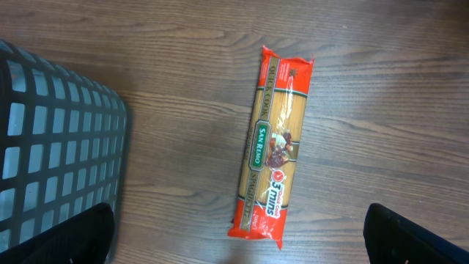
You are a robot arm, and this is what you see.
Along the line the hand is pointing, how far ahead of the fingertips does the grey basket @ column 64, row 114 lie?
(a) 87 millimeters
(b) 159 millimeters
b
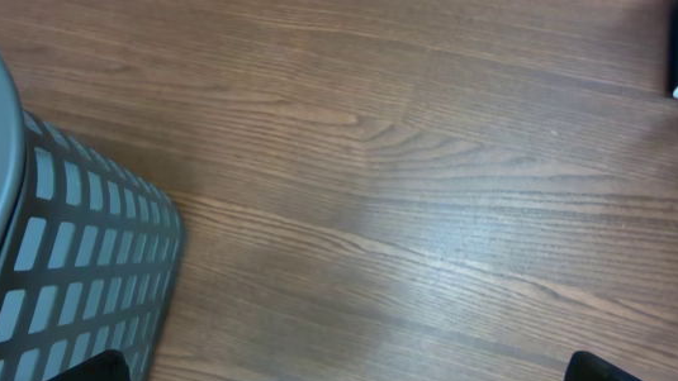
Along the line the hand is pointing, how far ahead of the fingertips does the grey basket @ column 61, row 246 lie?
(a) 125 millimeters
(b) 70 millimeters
a
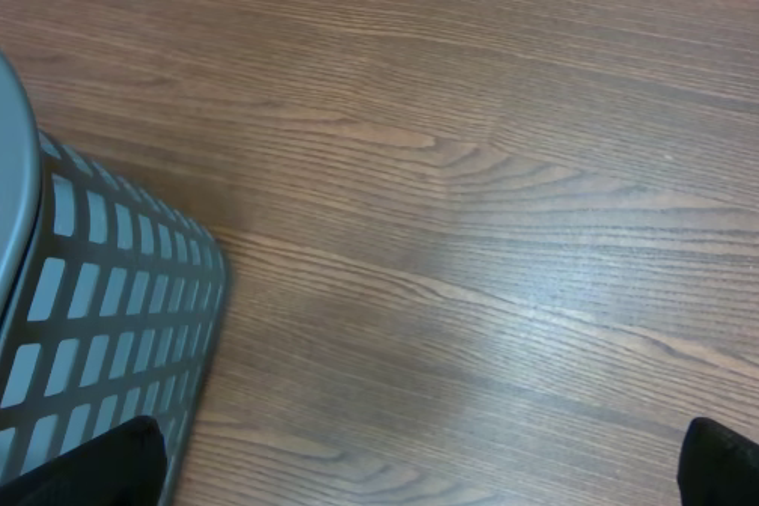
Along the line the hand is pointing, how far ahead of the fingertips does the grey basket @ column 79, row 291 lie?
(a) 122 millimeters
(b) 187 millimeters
a
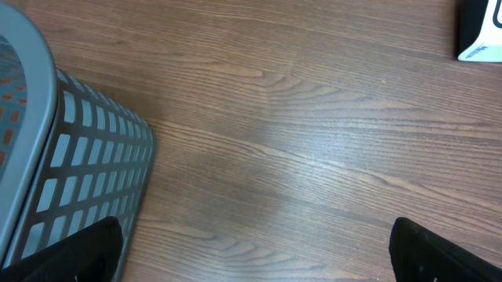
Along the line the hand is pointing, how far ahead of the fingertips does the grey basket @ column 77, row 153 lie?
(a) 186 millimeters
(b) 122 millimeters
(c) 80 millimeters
b
